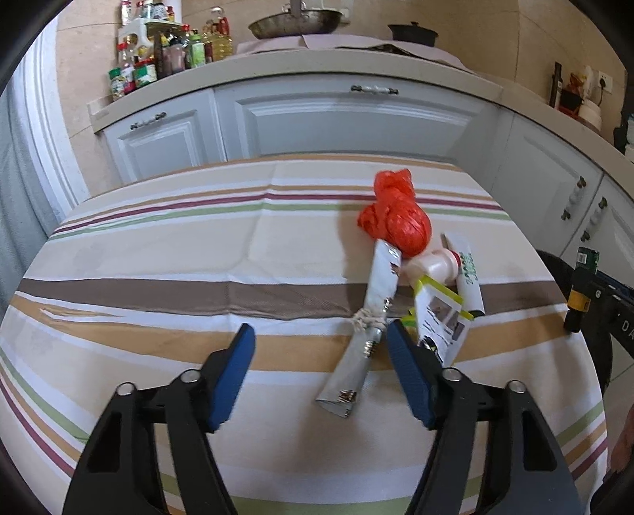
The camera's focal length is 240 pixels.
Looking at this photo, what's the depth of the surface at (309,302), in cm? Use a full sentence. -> Along the camera's viewing axis, the surface at (309,302) is 15.7 cm out.
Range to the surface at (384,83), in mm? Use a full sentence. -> The distance between the lens and the surface at (384,83) is 453 mm.
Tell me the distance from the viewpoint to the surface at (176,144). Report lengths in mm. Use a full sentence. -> Along the camera's viewing axis, the surface at (176,144) is 513 mm out.
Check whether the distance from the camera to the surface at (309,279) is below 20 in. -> Yes
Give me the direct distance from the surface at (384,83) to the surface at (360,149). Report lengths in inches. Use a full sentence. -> The segment joining the surface at (384,83) and the surface at (360,149) has a length of 7.8 in.
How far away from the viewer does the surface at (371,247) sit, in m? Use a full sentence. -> The surface at (371,247) lies at roughly 0.193 m from the camera.
